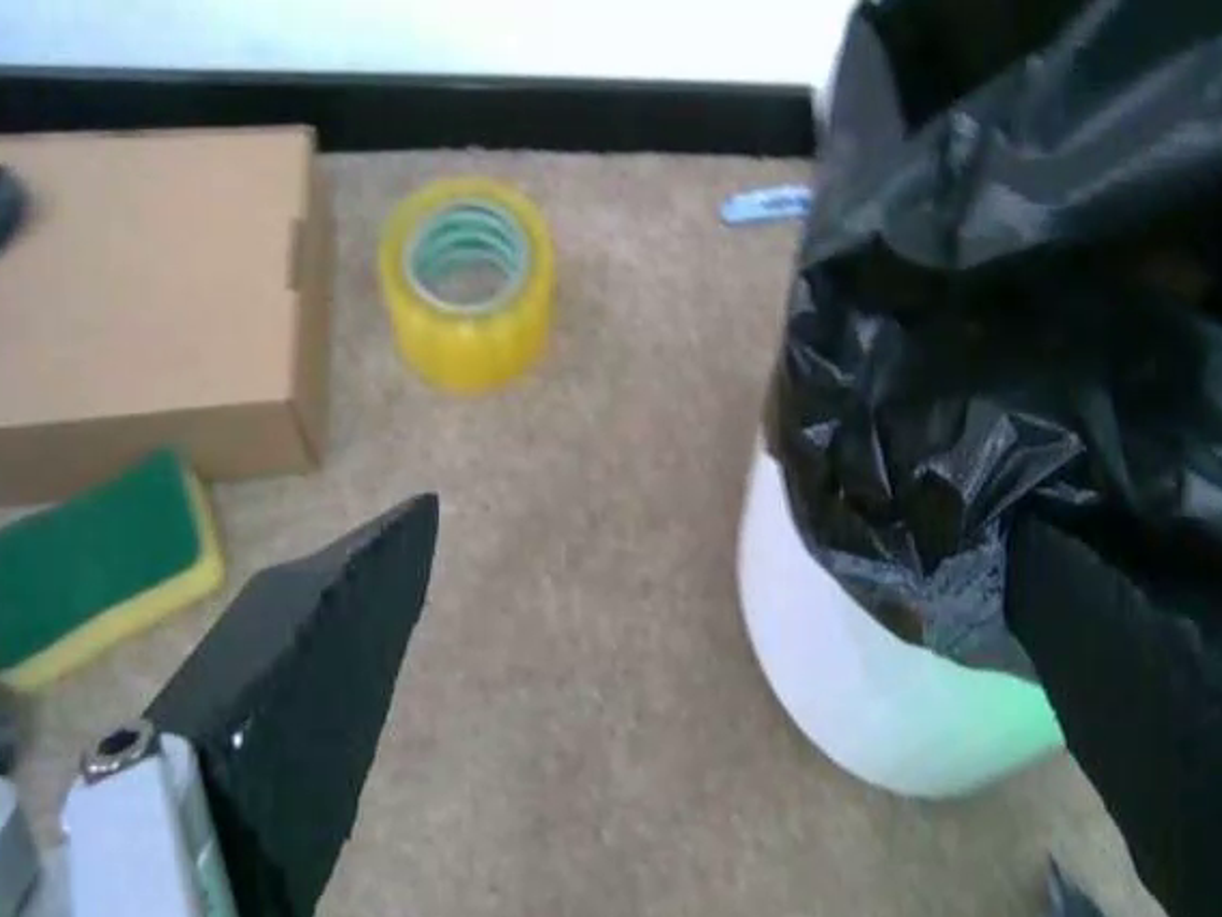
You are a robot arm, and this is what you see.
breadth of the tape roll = 113 mm.
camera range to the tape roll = 502 mm.
